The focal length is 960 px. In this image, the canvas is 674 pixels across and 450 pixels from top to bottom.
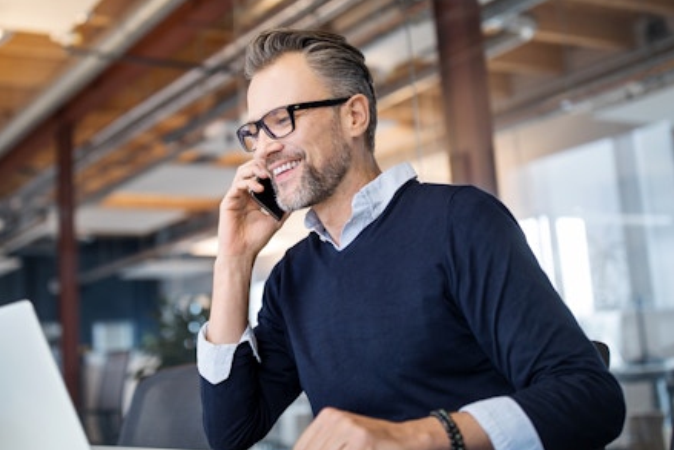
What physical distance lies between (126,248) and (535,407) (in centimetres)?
455

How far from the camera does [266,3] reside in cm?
531

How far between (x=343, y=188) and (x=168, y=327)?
3826 mm

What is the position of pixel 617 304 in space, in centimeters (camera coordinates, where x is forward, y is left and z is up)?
(366, -105, -30)

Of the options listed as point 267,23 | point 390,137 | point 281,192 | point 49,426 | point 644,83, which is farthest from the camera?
point 267,23

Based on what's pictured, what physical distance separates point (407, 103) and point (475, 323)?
10.0ft

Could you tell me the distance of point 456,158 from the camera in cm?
435

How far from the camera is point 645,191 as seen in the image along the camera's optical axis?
141 inches

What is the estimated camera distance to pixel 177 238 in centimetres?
567

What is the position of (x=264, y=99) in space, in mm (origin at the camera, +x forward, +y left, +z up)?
(1905, 143, 250)

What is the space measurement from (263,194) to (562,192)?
2.18 meters

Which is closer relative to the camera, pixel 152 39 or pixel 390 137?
pixel 390 137

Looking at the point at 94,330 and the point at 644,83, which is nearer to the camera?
the point at 644,83

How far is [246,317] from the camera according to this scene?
1902mm

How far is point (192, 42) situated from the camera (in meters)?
5.60

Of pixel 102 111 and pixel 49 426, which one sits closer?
pixel 49 426

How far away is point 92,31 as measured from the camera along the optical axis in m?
5.24

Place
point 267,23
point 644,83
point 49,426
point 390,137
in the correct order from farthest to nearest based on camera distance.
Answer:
point 267,23 → point 390,137 → point 644,83 → point 49,426

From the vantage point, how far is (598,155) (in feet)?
12.4

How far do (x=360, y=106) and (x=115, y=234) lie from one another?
3952 mm

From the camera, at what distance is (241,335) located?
6.19ft

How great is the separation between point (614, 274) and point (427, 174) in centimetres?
104

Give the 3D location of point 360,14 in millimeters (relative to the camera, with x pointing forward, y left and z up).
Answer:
(4821, -116, 1057)
